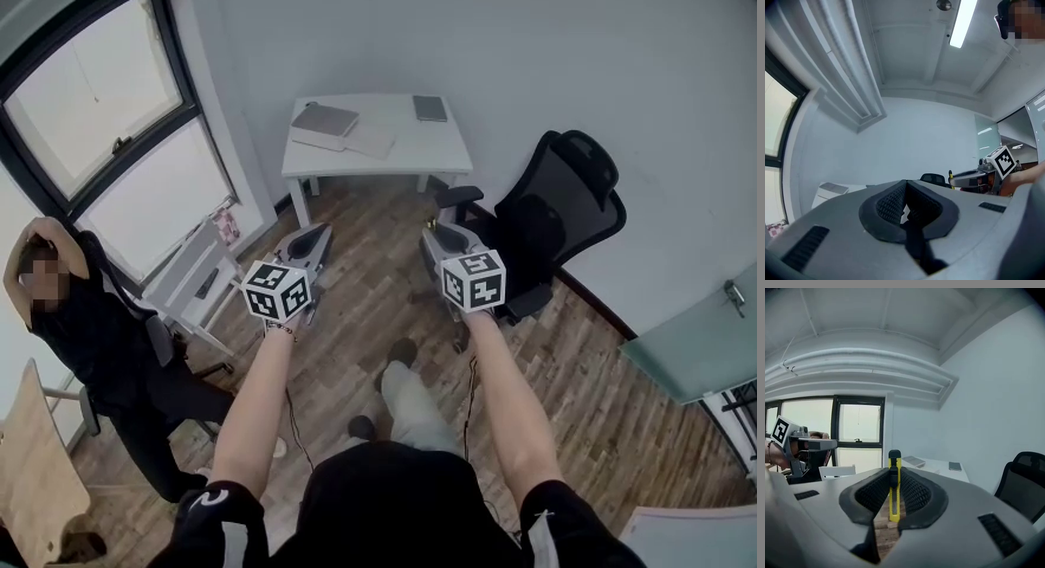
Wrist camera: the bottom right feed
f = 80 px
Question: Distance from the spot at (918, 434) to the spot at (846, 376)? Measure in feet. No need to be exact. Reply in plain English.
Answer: The segment joining the spot at (846, 376) and the spot at (918, 434) has a length of 5 feet.

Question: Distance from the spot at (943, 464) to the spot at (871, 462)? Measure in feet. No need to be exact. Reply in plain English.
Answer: The segment joining the spot at (871, 462) and the spot at (943, 464) has a length of 4 feet.

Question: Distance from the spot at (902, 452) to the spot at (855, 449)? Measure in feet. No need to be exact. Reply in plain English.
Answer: The segment joining the spot at (855, 449) and the spot at (902, 452) has a length of 3 feet.

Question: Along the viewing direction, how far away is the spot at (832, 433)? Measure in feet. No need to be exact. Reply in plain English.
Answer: From the viewpoint of this photo, the spot at (832, 433) is 4 feet away.

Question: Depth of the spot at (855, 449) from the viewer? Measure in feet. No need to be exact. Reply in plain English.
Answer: Relative to the camera, the spot at (855, 449) sits at a depth of 4 feet.

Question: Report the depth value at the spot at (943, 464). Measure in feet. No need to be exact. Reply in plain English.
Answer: The spot at (943, 464) appears at a camera distance of 3 feet.

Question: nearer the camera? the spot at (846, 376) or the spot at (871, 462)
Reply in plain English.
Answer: In this photo, of the spot at (846, 376) and the spot at (871, 462), the one closer to the camera is the spot at (846, 376).

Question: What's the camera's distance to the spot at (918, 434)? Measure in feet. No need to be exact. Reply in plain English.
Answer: The spot at (918, 434) lies at roughly 5 feet from the camera.

